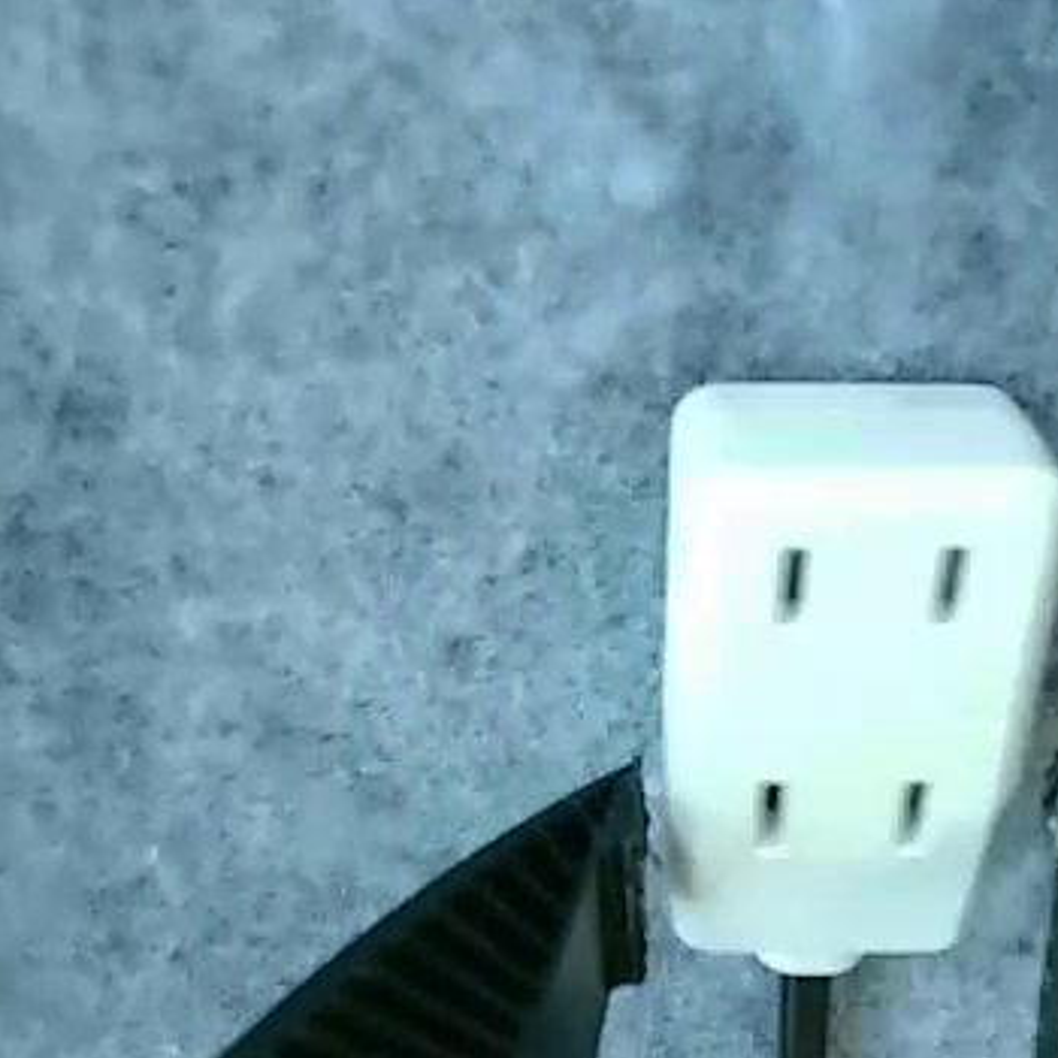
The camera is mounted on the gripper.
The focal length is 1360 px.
### camera to the white two-socket outlet block at (869, 533) distance pls
[centimetres] Roughly is fine.
10 centimeters.

### What is the true length of the white two-socket outlet block at (869, 533), not its size in pixels, in centimetres? Roughly is fine.
5 centimeters.

### open gripper how much for the white two-socket outlet block at (869, 533), in centimetres? Roughly is fine.
3 centimeters.

